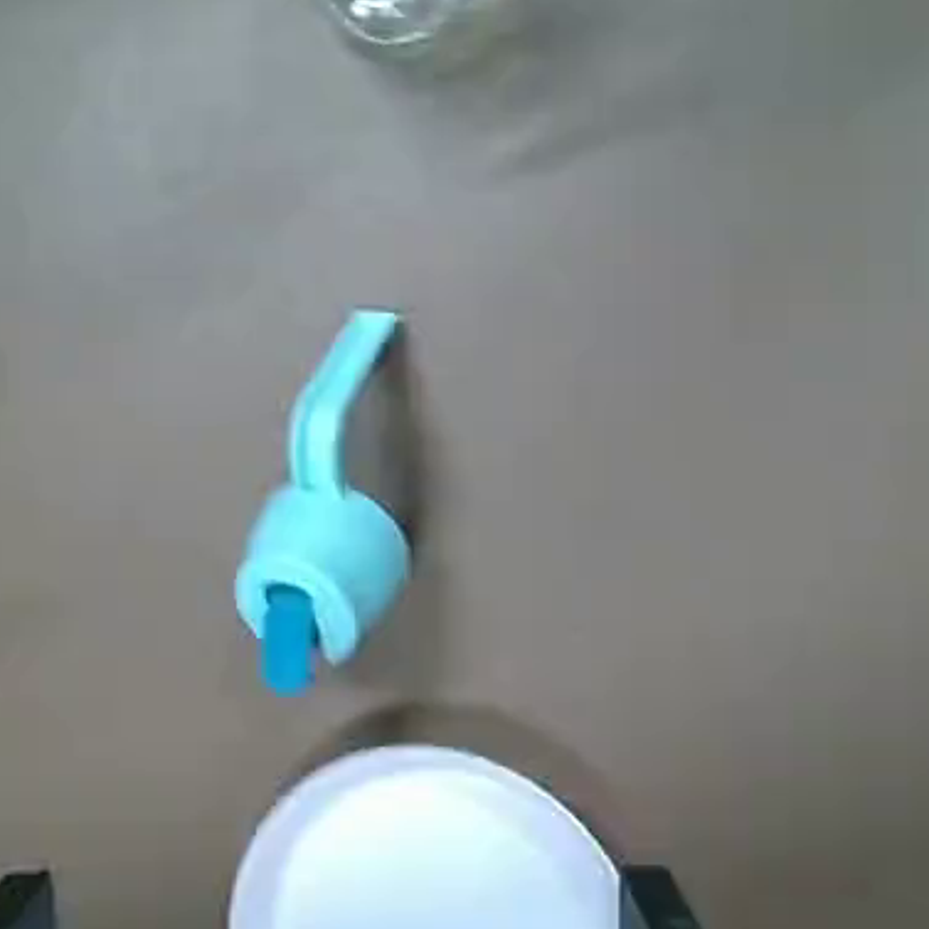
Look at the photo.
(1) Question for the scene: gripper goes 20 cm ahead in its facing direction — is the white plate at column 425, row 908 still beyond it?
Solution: Yep.
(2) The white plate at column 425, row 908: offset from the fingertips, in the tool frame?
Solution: Right: 0.8 in, down: 5.4 in and forward: 9.9 in.
